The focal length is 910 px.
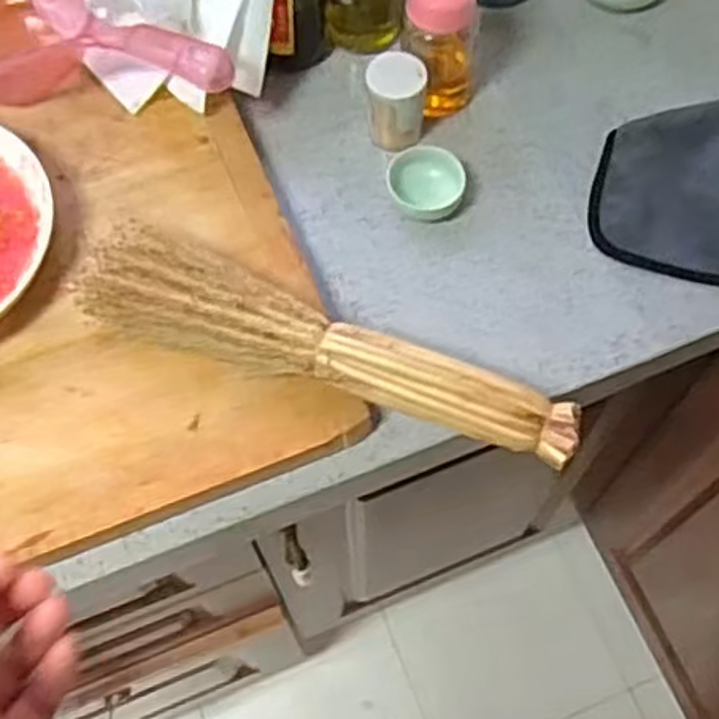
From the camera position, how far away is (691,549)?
1.064 metres

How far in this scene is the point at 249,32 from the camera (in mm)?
701

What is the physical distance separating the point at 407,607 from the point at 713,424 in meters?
0.615

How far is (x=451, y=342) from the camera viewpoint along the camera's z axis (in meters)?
0.679

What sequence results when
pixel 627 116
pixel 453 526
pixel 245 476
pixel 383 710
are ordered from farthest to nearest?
pixel 383 710
pixel 453 526
pixel 627 116
pixel 245 476

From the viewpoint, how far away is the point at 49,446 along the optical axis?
620mm

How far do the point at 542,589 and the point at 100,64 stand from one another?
980mm

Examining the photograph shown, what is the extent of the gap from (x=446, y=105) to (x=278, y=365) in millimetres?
291

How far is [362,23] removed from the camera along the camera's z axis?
0.783 m

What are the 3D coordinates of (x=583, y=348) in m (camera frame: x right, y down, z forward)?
(0.167, -0.008, 0.676)

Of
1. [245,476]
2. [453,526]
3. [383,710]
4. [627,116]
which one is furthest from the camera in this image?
[383,710]

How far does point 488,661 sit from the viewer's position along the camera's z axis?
4.444 ft

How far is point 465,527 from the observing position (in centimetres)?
120.0

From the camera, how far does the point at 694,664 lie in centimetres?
115.9

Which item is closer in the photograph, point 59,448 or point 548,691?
point 59,448

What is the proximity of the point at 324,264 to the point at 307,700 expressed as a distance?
84.0cm

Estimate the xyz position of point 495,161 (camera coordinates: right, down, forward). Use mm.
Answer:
(113, -164, 747)

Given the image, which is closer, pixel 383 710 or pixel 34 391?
pixel 34 391

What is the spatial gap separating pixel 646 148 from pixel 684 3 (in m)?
0.178

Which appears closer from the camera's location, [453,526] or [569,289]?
[569,289]

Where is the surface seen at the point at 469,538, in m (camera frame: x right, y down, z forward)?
(0.145, 0.236, 1.209)

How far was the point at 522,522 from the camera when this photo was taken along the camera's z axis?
1.213m

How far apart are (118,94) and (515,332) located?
1.231 ft
